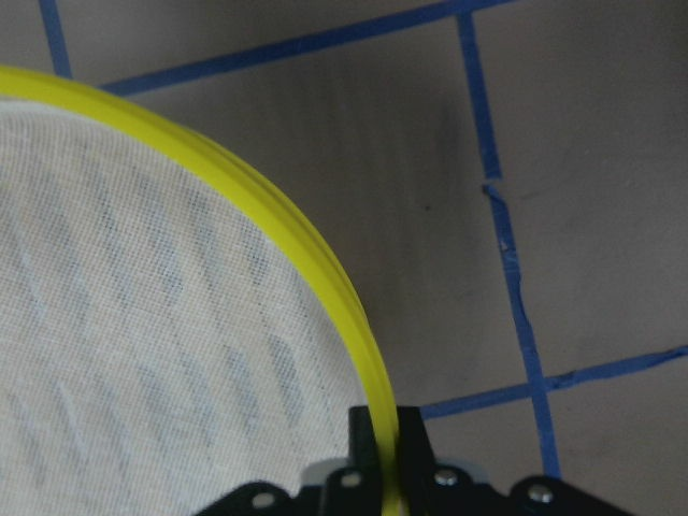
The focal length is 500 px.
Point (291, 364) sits 6.7in from the camera.
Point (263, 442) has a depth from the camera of 7.0in.
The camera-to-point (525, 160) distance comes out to 11.9in.
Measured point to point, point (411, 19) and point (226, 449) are 10.0in apart.
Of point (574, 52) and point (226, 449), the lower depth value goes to point (226, 449).
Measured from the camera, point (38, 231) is 6.5in away.
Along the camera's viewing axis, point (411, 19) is 11.7in out.
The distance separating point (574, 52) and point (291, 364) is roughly 10.1in.
